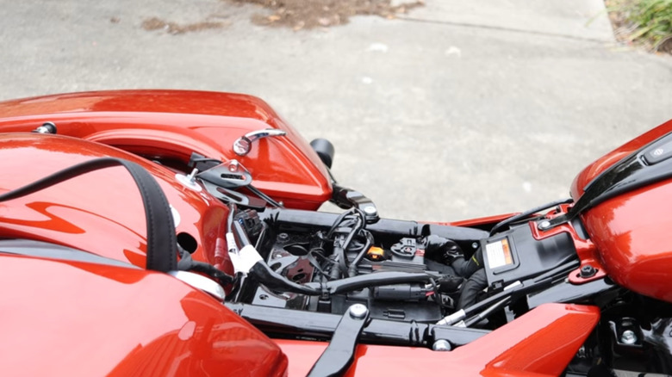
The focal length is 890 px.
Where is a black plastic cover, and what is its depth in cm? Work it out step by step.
Pixel: (524, 254)
Opposite edges: (484, 261), (574, 247)
Apparent size = sqrt((574 - 484)**2 + (261 - 247)**2) = 91 px
Real size ~ 13.1 cm
Distance from the camera = focal length * real size / apparent size = 890 * 13.1 / 91 = 128.1 cm
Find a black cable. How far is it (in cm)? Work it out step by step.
Pixel: (528, 213)
Opposite edges: (490, 230), (572, 199)
Apparent size = sqrt((572 - 490)**2 + (230 - 199)**2) = 88 px
Real size ~ 14.0 cm
Distance from the camera = focal length * real size / apparent size = 890 * 14.0 / 88 = 141.6 cm
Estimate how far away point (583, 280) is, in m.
1.205
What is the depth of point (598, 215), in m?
1.216
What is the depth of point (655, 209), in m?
1.163
